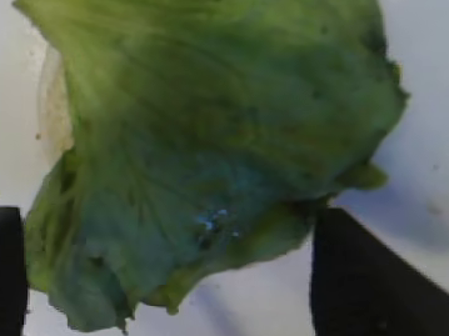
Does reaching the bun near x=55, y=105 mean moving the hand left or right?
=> left
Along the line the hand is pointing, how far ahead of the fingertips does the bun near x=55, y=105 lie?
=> 0.065 meters
